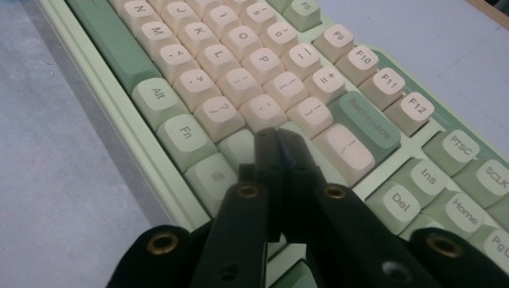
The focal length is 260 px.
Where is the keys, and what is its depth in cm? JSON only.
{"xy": [264, 111], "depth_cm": 12.0}
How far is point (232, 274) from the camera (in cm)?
4.9
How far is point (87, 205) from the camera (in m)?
0.114
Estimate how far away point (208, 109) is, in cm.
11.5
